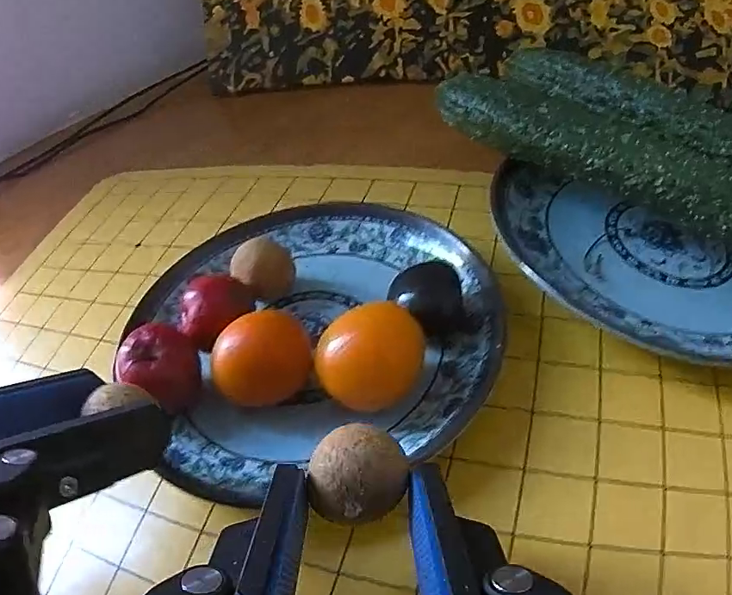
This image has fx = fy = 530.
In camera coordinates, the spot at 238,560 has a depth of 3 inches.
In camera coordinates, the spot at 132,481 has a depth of 7 inches.
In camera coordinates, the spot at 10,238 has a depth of 13 inches.
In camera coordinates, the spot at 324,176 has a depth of 12 inches.
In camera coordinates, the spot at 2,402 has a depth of 5 inches.
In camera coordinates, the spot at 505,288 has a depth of 8 inches.
